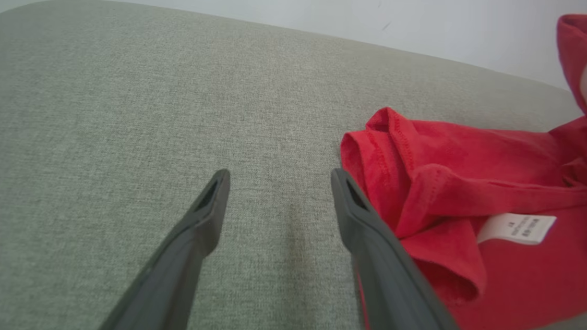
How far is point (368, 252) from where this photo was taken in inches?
2.86

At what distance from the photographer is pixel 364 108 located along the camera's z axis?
0.22 meters

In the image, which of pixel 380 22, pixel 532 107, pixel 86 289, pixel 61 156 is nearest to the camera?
pixel 86 289

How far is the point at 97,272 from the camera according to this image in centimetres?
10.2

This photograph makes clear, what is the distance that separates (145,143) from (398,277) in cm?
14.9

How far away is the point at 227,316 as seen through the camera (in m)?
0.10

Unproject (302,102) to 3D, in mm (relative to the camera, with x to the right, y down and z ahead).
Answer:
(7, -51, 208)

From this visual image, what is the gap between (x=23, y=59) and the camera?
0.18 metres

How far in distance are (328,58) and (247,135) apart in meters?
0.17

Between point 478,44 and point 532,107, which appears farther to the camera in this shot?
point 478,44

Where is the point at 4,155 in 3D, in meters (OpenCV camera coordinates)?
(-0.158, -0.006, 0.121)

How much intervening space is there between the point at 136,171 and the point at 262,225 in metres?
0.08

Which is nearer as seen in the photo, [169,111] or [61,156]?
[61,156]

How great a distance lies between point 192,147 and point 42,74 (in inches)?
5.38

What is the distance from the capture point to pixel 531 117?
301 mm

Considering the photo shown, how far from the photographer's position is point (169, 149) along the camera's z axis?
0.15 meters

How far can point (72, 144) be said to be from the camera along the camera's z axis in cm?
13.5

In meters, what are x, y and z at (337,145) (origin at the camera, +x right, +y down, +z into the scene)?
(0.031, -0.014, 0.183)

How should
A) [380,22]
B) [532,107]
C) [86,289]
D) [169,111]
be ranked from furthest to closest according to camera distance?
[380,22]
[532,107]
[169,111]
[86,289]

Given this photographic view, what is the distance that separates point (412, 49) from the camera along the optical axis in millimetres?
601

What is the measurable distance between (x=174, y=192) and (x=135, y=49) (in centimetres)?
16.3

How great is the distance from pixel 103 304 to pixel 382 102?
0.24 meters
